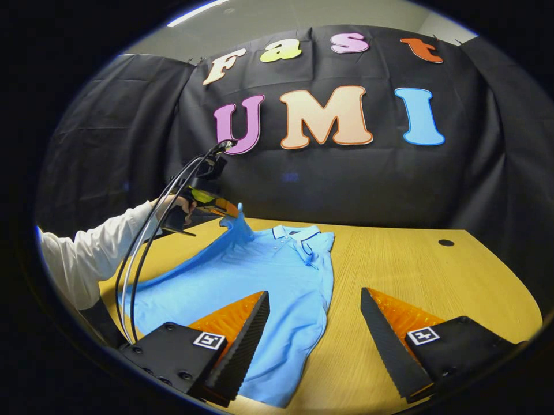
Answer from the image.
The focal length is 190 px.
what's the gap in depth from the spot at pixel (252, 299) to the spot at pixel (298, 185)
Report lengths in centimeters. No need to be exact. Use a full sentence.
The offset in depth of the spot at pixel (298, 185) relative to the spot at pixel (252, 299) is 62 centimeters.
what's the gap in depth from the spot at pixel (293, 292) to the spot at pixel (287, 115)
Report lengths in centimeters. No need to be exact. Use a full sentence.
The offset in depth of the spot at pixel (287, 115) relative to the spot at pixel (293, 292) is 36 centimeters.
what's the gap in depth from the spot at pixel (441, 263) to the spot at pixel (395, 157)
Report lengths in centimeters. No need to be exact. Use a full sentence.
The offset in depth of the spot at pixel (395, 157) relative to the spot at pixel (441, 263) is 25 centimeters.
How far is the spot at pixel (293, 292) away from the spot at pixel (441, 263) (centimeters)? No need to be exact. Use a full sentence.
A straight line from the spot at pixel (293, 292) to the spot at pixel (441, 263) would be 36 centimeters long.
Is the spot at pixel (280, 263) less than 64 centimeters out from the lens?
Yes
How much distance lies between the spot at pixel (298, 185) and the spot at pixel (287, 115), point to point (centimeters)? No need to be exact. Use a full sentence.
The straight-line distance between the spot at pixel (298, 185) and the spot at pixel (287, 115) is 35 centimeters.
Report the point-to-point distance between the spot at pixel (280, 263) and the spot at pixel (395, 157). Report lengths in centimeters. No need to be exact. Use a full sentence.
The real-world distance between the spot at pixel (280, 263) and the spot at pixel (395, 157) is approximately 56 centimeters.
